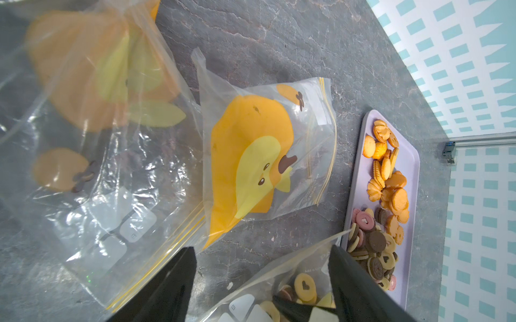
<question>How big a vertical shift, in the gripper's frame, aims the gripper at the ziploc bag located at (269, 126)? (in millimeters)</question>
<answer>Up 46 millimetres.</answer>
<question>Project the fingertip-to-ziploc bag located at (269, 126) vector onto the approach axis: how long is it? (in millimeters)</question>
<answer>66 millimetres.</answer>
